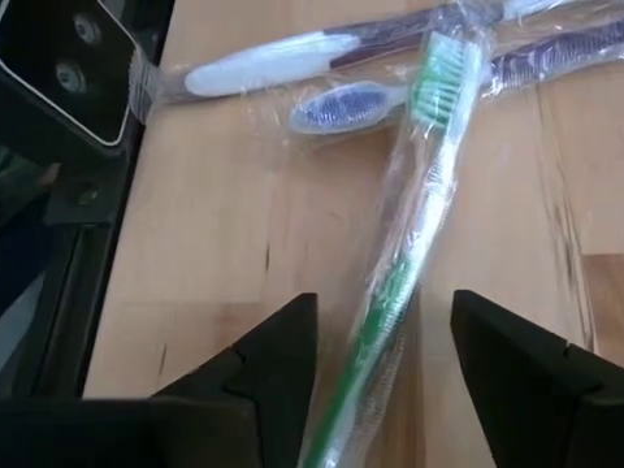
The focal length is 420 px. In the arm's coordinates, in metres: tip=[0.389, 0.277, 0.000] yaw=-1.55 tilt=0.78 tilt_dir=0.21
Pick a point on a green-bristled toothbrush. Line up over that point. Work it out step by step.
Green-bristled toothbrush: at (408, 232)
Spot straight below the gripper: (393, 304)
Gap right in the picture ≈ 0.005 m
Gap up in the picture ≈ 0.019 m
Picture right, in the arm's axes = (cos(yaw), sin(yaw)) = (cos(-1.55), sin(-1.55)) = (0.021, -1.000)
Picture up, in the arm's axes = (-sin(yaw), cos(yaw)) = (1.000, 0.021)
Move = gap right × picture right + gap up × picture up = 0.005 × (0.021, -1.000) + 0.019 × (1.000, 0.021) = (0.019, -0.005) m
Target = tip + move = (0.389, 0.277) + (0.019, -0.005) = (0.408, 0.272) m
Distance to move = √(0.019² + (-0.005)²) = 0.01965 m
Lined up before moving (within 0.02 m)? 0.01965 < 0.02, so yes
